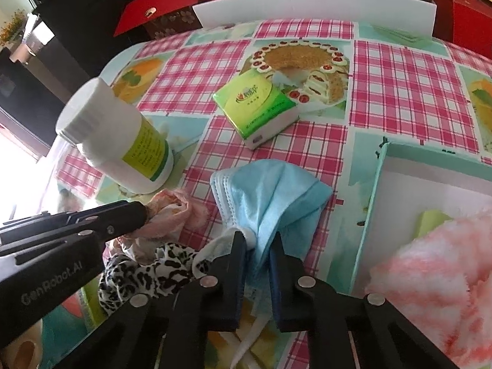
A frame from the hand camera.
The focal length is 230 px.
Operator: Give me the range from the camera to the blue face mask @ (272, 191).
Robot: ~12.3 centimeters.
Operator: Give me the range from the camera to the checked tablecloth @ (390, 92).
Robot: ~15.9 centimeters.
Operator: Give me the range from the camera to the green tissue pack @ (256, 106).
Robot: ~16.1 centimeters.
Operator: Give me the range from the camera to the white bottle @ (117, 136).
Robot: ~13.1 centimeters.
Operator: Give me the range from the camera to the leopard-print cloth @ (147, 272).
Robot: ~11.0 centimeters.
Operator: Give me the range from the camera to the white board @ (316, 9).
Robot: ~25.0 centimeters.
